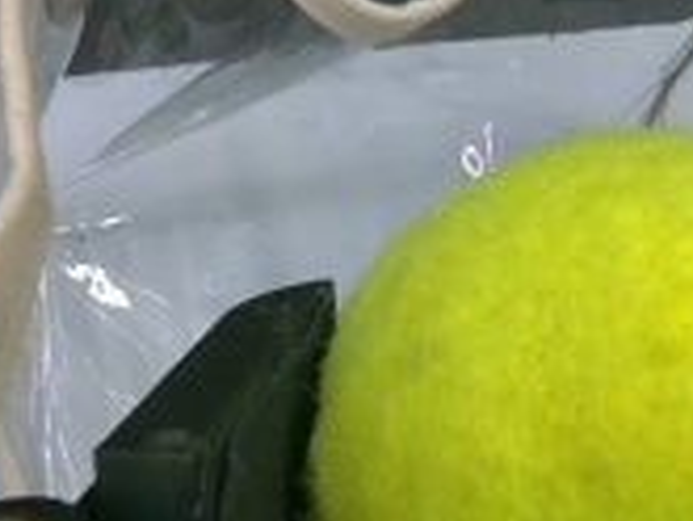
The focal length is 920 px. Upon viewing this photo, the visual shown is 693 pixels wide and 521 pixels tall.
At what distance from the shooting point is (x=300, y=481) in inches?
3.39

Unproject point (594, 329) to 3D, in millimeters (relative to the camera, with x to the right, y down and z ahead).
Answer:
(19, 5, 69)

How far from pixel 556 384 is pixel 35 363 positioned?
0.281m

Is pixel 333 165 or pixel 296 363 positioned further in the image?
pixel 333 165

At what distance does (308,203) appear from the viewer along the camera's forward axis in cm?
35.1

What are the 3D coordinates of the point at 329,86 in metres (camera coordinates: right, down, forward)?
(-0.005, -0.068, 0.371)

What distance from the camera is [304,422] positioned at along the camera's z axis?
3.42 inches

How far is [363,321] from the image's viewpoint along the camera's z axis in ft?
0.283

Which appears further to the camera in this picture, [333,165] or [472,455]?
[333,165]

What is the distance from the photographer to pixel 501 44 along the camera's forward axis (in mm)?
383

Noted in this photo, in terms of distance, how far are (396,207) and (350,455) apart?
27.4 cm

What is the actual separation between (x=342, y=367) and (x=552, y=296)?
2.3 centimetres

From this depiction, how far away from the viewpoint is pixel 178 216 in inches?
13.66

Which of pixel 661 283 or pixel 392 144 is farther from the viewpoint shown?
pixel 392 144

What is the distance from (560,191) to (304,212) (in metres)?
0.273

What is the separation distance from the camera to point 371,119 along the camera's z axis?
0.366 meters

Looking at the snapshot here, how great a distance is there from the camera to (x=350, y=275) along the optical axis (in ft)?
1.116
